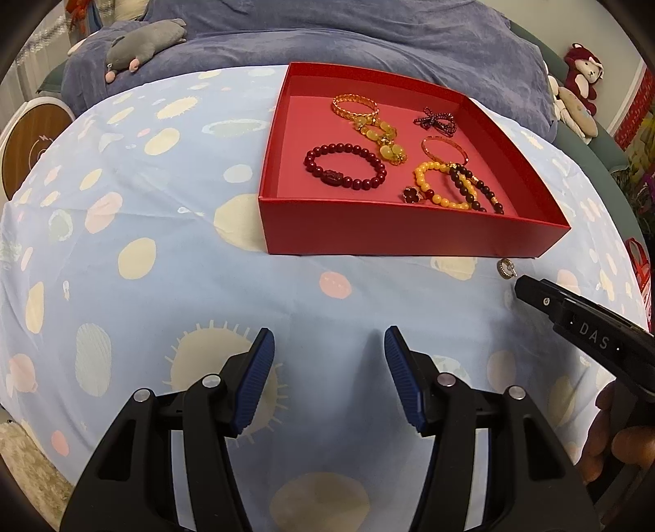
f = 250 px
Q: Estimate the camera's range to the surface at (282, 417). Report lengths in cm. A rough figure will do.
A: Its depth is about 11 cm.
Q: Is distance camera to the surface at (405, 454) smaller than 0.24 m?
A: Yes
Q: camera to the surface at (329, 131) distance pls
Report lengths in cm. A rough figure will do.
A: I'd say 22 cm.
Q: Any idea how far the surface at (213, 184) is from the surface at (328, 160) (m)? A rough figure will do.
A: Around 0.10 m, point to point.
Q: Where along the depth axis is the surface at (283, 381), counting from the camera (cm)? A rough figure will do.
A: 12 cm.
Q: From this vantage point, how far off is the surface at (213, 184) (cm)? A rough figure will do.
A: Maybe 18 cm.
